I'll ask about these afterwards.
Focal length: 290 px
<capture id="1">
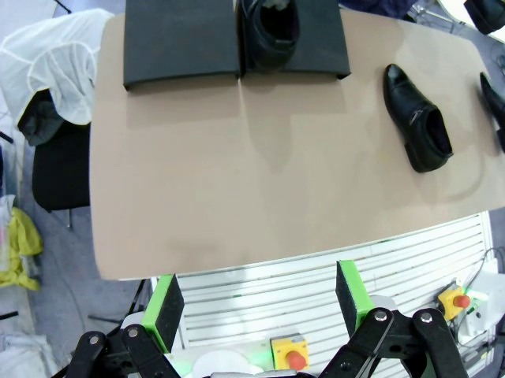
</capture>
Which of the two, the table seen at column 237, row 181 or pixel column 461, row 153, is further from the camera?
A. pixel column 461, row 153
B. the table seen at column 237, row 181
A.
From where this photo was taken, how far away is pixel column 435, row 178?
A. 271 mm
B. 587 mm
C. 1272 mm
B.
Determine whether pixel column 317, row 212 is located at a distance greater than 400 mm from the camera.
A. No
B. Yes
B.
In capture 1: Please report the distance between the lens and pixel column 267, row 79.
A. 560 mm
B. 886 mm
A.
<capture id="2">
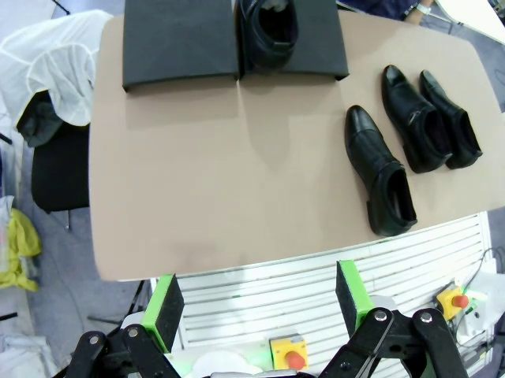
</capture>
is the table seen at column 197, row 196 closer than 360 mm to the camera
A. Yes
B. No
B.
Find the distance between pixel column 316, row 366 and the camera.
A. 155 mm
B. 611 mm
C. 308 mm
B.
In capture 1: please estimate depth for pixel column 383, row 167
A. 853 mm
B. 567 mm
B.
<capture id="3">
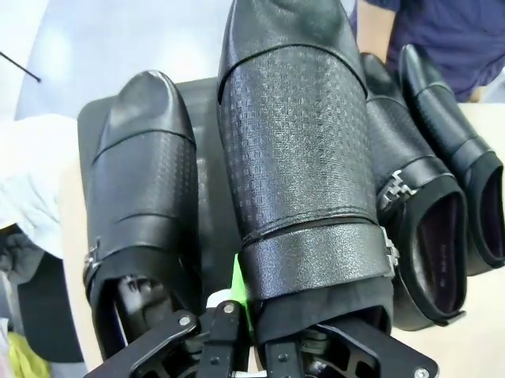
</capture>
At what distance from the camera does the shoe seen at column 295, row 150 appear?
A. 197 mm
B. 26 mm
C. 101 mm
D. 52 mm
C.
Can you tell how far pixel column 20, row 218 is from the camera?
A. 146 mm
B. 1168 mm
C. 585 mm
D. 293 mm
C.
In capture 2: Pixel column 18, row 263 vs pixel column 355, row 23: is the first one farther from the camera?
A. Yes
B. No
A.
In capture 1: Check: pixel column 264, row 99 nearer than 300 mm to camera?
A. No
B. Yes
A.
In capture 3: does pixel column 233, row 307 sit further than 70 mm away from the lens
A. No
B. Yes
B.
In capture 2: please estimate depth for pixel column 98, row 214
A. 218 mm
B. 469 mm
B.
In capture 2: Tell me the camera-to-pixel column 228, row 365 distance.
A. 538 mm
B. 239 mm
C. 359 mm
A.
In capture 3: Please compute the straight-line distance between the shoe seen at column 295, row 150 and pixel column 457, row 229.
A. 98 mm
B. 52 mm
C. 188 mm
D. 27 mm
C.
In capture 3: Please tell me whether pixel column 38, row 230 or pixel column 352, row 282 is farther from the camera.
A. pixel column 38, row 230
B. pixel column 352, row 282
A.
